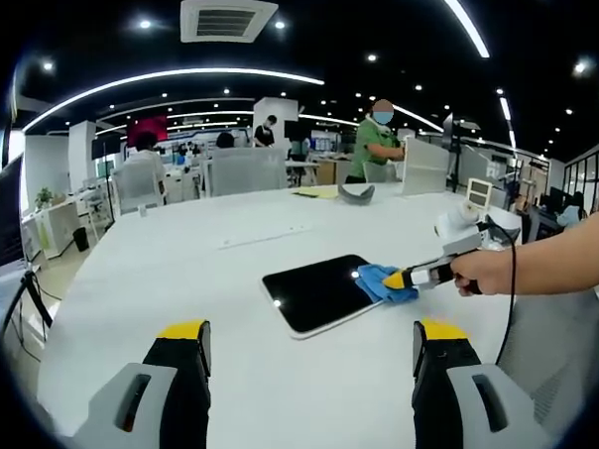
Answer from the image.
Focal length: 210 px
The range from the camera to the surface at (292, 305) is 13 inches.
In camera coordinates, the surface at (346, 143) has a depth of 236 inches.
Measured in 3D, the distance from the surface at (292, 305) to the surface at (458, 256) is 11 inches.
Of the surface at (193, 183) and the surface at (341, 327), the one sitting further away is the surface at (193, 183).
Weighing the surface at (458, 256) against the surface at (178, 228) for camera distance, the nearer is the surface at (458, 256).
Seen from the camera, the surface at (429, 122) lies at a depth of 199 inches.
